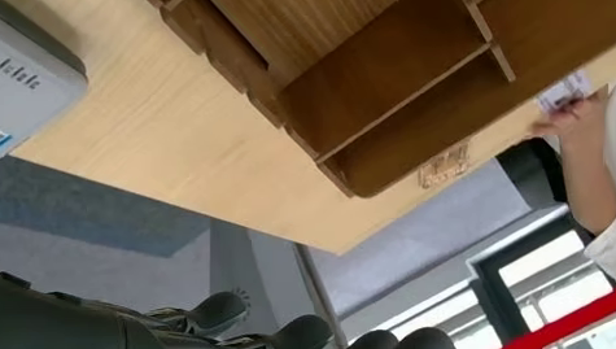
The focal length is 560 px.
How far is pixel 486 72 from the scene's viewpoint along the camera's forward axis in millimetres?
274

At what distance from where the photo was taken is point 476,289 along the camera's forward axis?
384.6cm

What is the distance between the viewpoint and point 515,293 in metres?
3.92

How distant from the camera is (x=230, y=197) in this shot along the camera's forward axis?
0.51 meters

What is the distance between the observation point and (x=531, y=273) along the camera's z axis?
3818 millimetres

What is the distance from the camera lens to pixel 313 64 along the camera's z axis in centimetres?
29.9

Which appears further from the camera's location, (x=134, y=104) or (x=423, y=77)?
(x=134, y=104)

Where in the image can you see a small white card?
(563, 92)

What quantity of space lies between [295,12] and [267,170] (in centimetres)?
23.8

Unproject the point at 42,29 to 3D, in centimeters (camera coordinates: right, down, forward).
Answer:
(-14.4, -7.8, 30.3)

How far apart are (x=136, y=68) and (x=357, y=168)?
158mm

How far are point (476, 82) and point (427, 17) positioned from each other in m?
0.04

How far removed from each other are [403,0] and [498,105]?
7.0cm

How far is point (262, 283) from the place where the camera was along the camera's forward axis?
141.7 cm

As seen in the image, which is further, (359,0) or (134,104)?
(134,104)

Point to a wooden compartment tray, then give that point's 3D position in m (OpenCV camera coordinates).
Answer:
(402, 55), at (0.045, -0.057, 0.272)

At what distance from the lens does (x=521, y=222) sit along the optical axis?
11.707 feet

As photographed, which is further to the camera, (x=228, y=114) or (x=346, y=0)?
(x=228, y=114)

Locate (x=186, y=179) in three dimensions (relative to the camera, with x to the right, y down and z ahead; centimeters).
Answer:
(-10.2, 0.5, 46.6)
